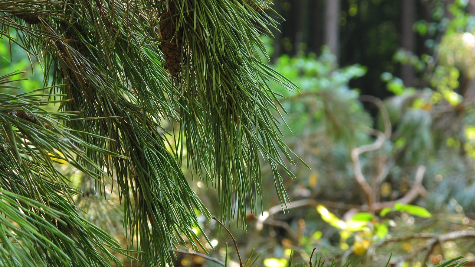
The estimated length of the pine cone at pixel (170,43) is 60 millimetres.
